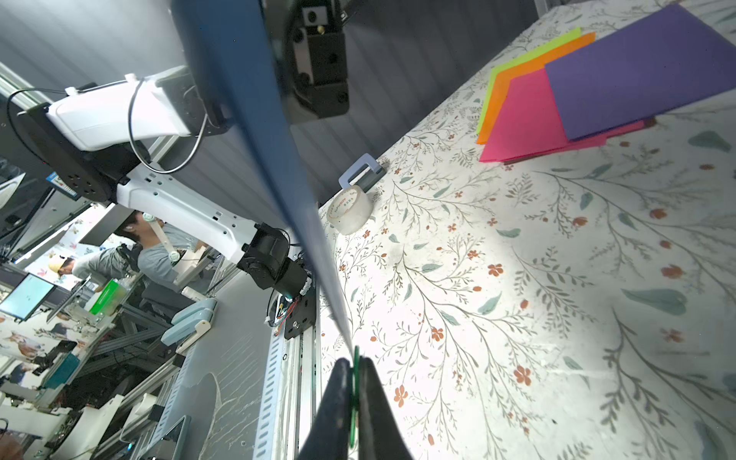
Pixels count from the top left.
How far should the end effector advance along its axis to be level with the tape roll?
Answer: 42.0 centimetres
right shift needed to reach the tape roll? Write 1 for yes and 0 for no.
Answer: 0
